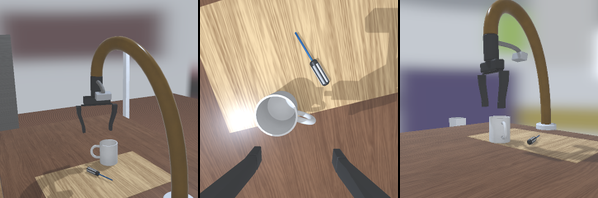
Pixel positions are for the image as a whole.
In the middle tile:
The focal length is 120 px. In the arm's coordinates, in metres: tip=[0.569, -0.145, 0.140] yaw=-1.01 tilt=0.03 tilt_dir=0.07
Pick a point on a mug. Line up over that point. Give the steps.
Mug: pixel (279, 114)
Going straight down, the gripper lands at: (296, 125)
Error right in the picture ≈ -0.039 m
Error up in the picture ≈ 0.026 m
Picture right, in the arm's axes = (cos(yaw), sin(yaw)) = (cos(-1.01), sin(-1.01)) = (0.532, -0.847)
Picture up, in the arm's axes = (-sin(yaw), cos(yaw)) = (0.847, 0.532)
Move = error right × picture right + error up × picture up = -0.039 × (0.532, -0.847) + 0.026 × (0.847, 0.532) = (0.001, 0.047) m
New position = tip + move = (0.569, -0.145) + (0.001, 0.047) = (0.570, -0.098) m
Length of the move = √(0.001² + 0.047²) = 0.047 m
Lined up already (within 0.02 m)? 0.047 ≥ 0.02, so no
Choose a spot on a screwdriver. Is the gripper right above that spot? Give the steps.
Screwdriver: pixel (316, 67)
Going straight down, the gripper lands at: (296, 125)
Error right in the picture ≈ 0.035 m
Error up in the picture ≈ 0.127 m
Picture right, in the arm's axes = (cos(yaw), sin(yaw)) = (cos(-1.01), sin(-1.01)) = (0.532, -0.847)
Picture up, in the arm's axes = (-sin(yaw), cos(yaw)) = (0.847, 0.532)
Move = error right × picture right + error up × picture up = 0.035 × (0.532, -0.847) + 0.127 × (0.847, 0.532) = (0.126, 0.038) m
New position = tip + move = (0.569, -0.145) + (0.126, 0.038) = (0.695, -0.107) m
Length of the move = √(0.126² + 0.038²) = 0.132 m
Lined up (within 0.02 m)? 0.132 ≥ 0.02, so no
